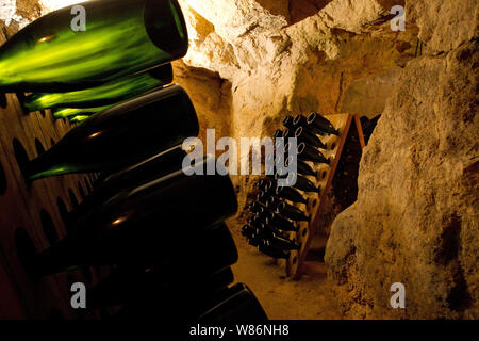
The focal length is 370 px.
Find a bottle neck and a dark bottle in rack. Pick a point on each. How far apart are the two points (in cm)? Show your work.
Bottle neck: pixel (44, 167), depth ≈ 46.2 cm
Dark bottle in rack: pixel (141, 223), depth ≈ 46.1 cm
Difference across the image ≈ 13.9 cm
Depth difference = 46.2 − 46.1 = 0.1 cm
Distance = √(difference across the image² + depth difference²) = √(13.9² + 0.1²) = 13.9 cm
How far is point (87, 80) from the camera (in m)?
0.521
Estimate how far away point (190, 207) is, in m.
0.465
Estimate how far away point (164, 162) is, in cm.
60.9
